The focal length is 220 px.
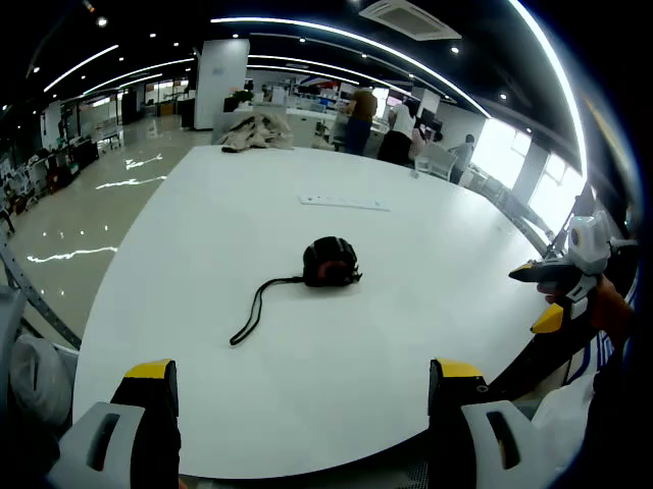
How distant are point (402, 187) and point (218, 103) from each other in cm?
541.3

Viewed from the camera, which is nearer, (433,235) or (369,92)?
(433,235)

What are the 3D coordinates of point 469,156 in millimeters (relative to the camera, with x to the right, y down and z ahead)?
(2983, -1955, 2997)

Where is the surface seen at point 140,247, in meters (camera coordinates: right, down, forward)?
(-0.369, -0.024, 0.352)

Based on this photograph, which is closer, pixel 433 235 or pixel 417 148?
pixel 433 235

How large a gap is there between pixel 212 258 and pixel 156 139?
5.166 meters

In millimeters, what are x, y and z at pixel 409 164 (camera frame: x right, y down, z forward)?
(1486, -1459, 2899)

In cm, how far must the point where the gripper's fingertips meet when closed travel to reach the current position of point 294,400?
16.9

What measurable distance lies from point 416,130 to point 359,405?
11.735 ft

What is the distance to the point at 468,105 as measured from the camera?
3.565 meters

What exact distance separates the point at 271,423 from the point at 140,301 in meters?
0.281

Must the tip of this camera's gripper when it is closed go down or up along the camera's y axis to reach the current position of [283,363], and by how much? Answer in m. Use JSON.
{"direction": "down", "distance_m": 0.083}

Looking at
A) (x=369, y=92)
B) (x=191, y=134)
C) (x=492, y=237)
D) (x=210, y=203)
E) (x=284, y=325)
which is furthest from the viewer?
(x=191, y=134)

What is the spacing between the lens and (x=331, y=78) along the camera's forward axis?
4461 mm

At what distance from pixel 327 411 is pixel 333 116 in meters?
3.953

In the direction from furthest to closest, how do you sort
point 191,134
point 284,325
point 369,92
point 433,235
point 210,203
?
point 191,134
point 369,92
point 433,235
point 210,203
point 284,325

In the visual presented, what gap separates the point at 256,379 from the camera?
0.242 metres

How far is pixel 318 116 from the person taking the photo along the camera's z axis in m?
2.943

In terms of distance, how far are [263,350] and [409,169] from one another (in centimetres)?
134.7

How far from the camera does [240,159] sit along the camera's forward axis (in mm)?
773

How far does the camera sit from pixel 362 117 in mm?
2535

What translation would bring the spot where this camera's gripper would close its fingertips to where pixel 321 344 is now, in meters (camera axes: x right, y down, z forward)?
(0.008, 0.067, 0.181)

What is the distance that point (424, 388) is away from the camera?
0.259 m

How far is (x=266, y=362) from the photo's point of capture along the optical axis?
262 mm

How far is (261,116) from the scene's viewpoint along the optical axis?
3.441 feet

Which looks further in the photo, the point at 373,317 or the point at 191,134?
the point at 191,134

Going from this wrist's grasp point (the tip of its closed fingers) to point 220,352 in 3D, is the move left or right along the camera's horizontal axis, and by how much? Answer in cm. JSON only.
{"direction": "left", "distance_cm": 13.0}
